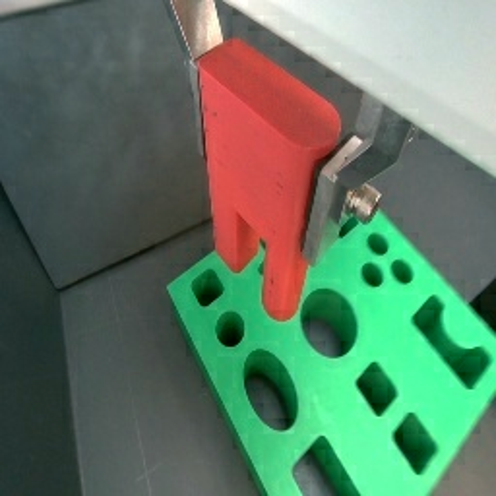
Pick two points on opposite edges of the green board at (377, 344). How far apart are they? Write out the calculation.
Physical size ~ 23.7 cm
Endpoints: (228, 417), (463, 304)
Size in pixels = sqrt((463 - 228)**2 + (417 - 304)**2) = 261 px
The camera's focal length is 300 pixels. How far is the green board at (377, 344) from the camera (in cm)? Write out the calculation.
Distance = focal length * physical size / size in pixels = 300 * 23.7 / 261 = 27.2 cm
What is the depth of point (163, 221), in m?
0.371
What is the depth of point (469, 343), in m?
0.272
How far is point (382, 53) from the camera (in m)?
0.068
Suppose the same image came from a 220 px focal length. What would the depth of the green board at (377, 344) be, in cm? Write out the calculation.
Distance = focal length * physical size / size in pixels = 220 * 23.7 / 261 = 20.0 cm
